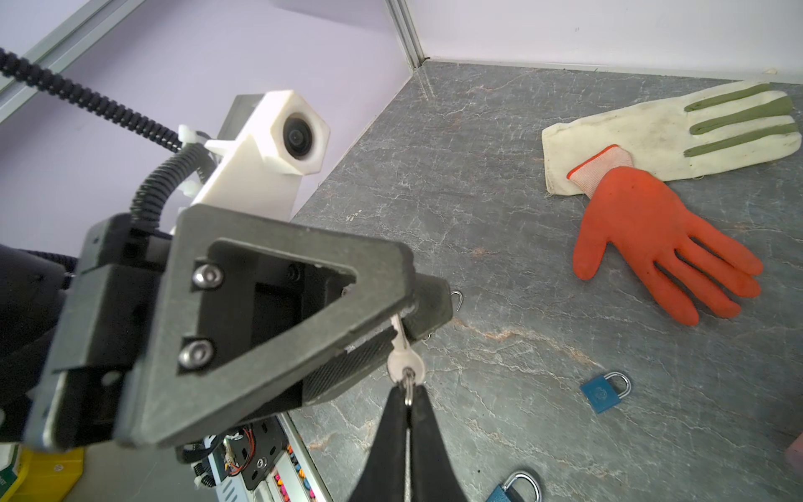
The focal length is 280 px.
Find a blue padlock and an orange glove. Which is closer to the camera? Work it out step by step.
Blue padlock: at (603, 398), depth: about 26.9 cm
Orange glove: at (637, 215), depth: about 32.1 cm
Comparison: 26.9 < 32.1
Closer to the camera: blue padlock
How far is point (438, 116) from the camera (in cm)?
59.5
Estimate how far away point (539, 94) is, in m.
0.504
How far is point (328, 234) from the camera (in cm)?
8.5
